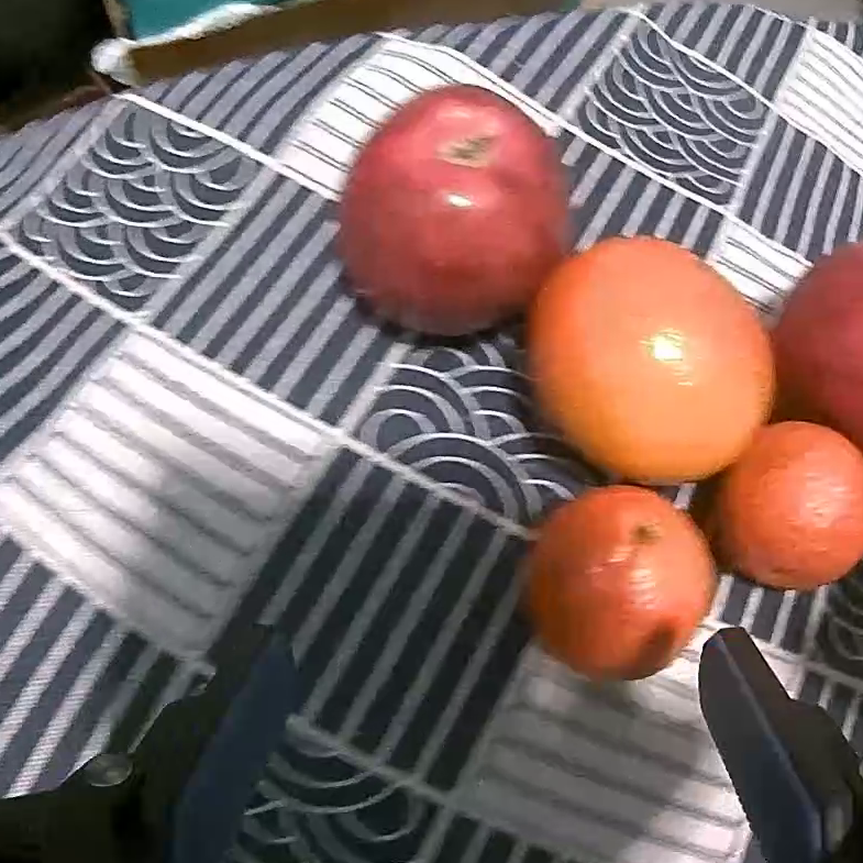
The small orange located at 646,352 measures 0.064 metres across.
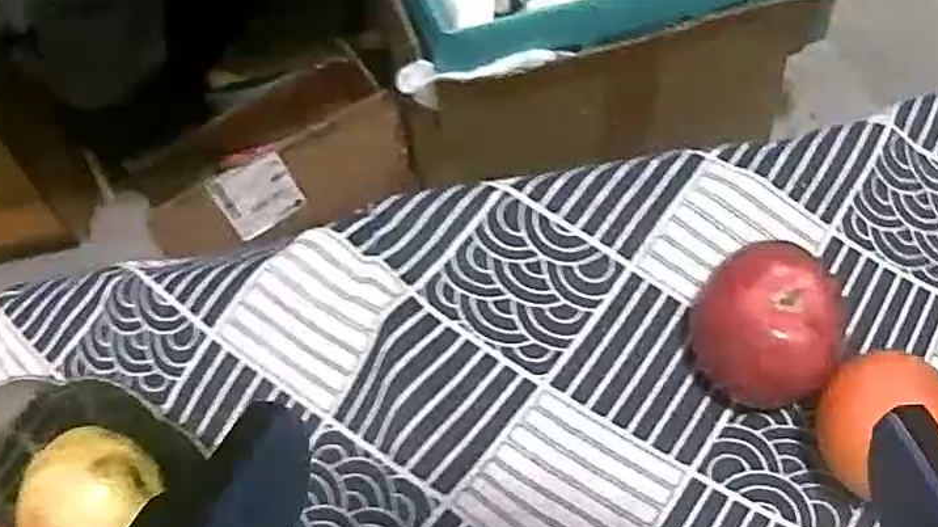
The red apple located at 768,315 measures 0.064 metres across.
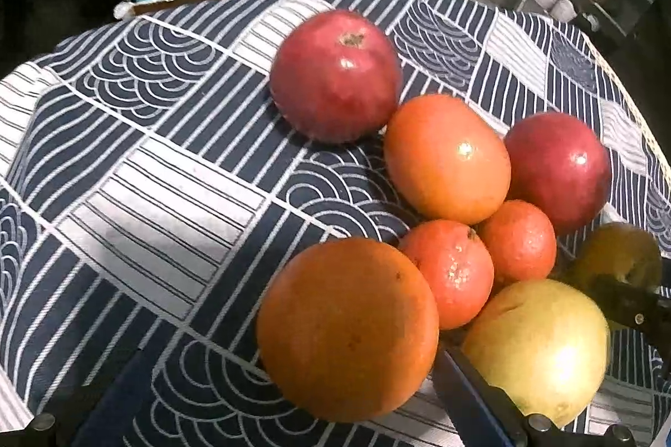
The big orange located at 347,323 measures 0.059 metres across.
